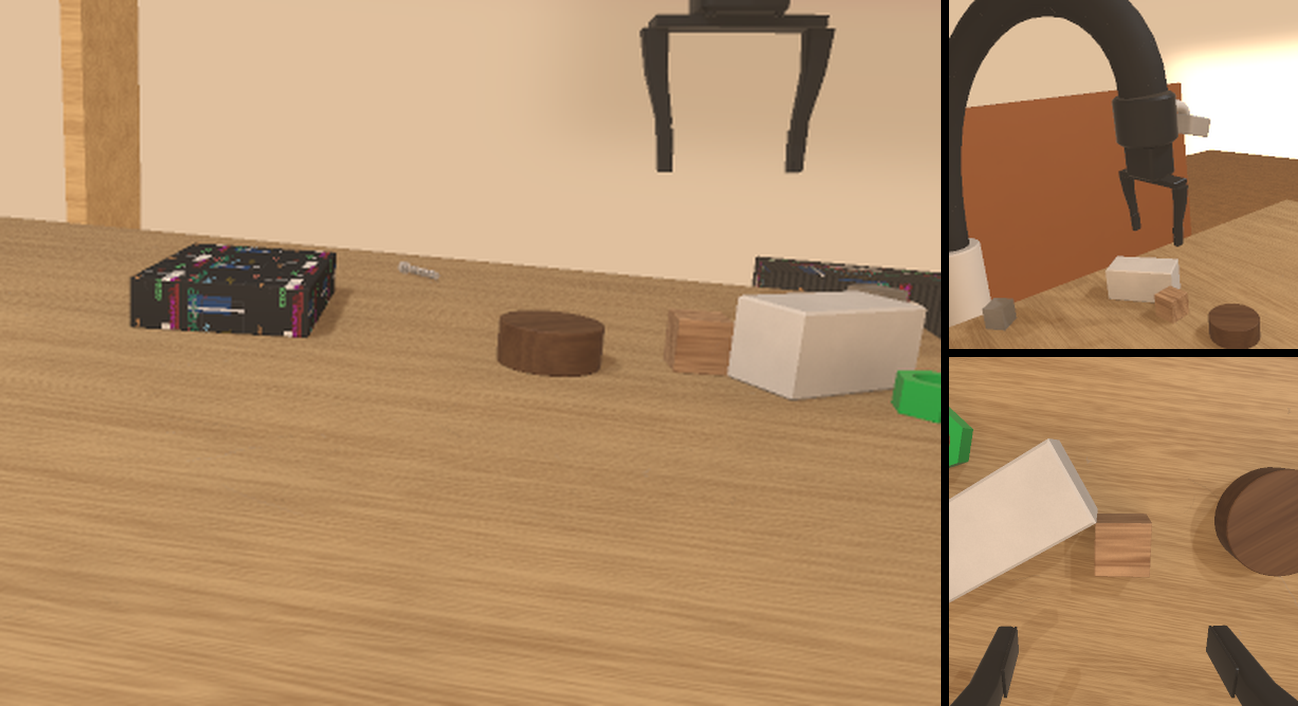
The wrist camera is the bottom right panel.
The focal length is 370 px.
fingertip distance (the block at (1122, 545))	0.077 metres.
